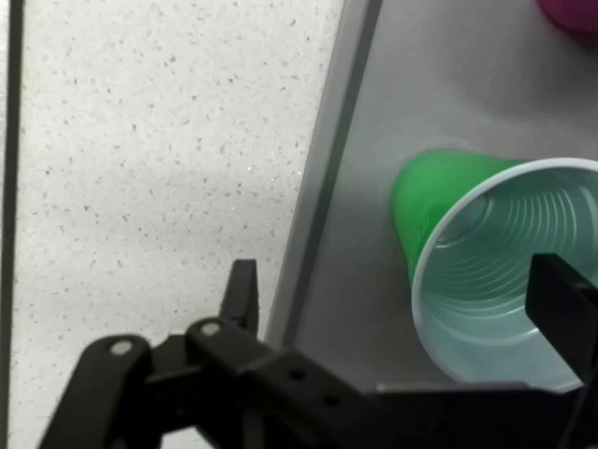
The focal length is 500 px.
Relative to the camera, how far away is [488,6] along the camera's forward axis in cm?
25.7

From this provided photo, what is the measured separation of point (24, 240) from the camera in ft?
0.94

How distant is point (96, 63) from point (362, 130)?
14.3cm

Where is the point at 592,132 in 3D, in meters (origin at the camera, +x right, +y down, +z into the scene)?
(0.165, -0.052, 0.283)

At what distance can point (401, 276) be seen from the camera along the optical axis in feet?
1.00

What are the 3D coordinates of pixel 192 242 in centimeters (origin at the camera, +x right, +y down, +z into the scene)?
(-6.2, 1.0, 29.2)

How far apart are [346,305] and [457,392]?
21.9 centimetres

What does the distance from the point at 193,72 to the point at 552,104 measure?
0.642ft

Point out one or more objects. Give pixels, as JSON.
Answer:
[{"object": "green cup", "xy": [438, 183]}]

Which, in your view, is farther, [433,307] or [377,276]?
[377,276]

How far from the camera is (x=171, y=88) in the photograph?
0.865 feet

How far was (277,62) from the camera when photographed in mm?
263

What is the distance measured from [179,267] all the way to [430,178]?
0.511ft

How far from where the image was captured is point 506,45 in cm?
26.4

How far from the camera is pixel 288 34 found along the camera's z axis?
25.8cm

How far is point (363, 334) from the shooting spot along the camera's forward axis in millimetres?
318

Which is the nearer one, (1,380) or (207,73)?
(207,73)

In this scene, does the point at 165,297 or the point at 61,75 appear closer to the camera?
the point at 61,75
